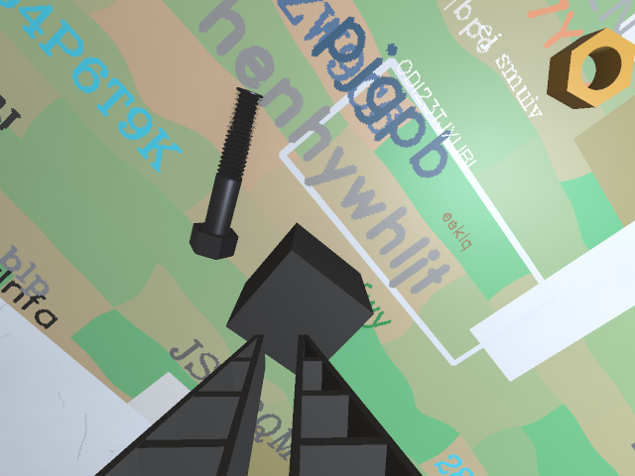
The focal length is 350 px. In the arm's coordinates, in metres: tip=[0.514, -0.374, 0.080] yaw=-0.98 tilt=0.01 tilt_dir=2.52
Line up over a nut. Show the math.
Nut: pixel (607, 69)
Spot straight below the gripper: (285, 325)
Error right in the picture ≈ 0.135 m
Error up in the picture ≈ 0.102 m
Picture right, in the arm's axes = (cos(yaw), sin(yaw)) = (cos(-0.98), sin(-0.98)) = (0.557, -0.830)
Picture up, in the arm's axes = (-sin(yaw), cos(yaw)) = (0.830, 0.557)
Move = error right × picture right + error up × picture up = 0.135 × (0.557, -0.830) + 0.102 × (0.830, 0.557) = (0.160, -0.055) m
Target = tip + move = (0.514, -0.374) + (0.160, -0.055) = (0.674, -0.429) m
Length of the move = √(0.160² + (-0.055)²) = 0.169 m
Lined up already (within 0.02 m)? 0.169 ≥ 0.02, so no
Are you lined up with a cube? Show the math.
Cube: pixel (301, 299)
Spot straight below the gripper: (285, 325)
Error right in the picture ≈ 0.006 m
Error up in the picture ≈ 0.011 m
Picture right, in the arm's axes = (cos(yaw), sin(yaw)) = (cos(-0.98), sin(-0.98)) = (0.557, -0.830)
Picture up, in the arm's axes = (-sin(yaw), cos(yaw)) = (0.830, 0.557)
Move = error right × picture right + error up × picture up = 0.006 × (0.557, -0.830) + 0.011 × (0.830, 0.557) = (0.012, 0.001) m
Target = tip + move = (0.514, -0.374) + (0.012, 0.001) = (0.526, -0.373) m
Length of the move = √(0.012² + 0.001²) = 0.012 m
Lined up (within 0.02 m)? 0.012 < 0.02, so yes
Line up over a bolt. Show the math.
Bolt: pixel (227, 183)
Spot straight below the gripper: (285, 325)
Error right in the picture ≈ -0.026 m
Error up in the picture ≈ 0.054 m
Picture right, in the arm's axes = (cos(yaw), sin(yaw)) = (cos(-0.98), sin(-0.98)) = (0.557, -0.830)
Picture up, in the arm's axes = (-sin(yaw), cos(yaw)) = (0.830, 0.557)
Move = error right × picture right + error up × picture up = -0.026 × (0.557, -0.830) + 0.054 × (0.830, 0.557) = (0.030, 0.052) m
Target = tip + move = (0.514, -0.374) + (0.030, 0.052) = (0.544, -0.322) m
Length of the move = √(0.030² + 0.052²) = 0.060 m
Lined up already (within 0.02 m)? 0.060 ≥ 0.02, so no
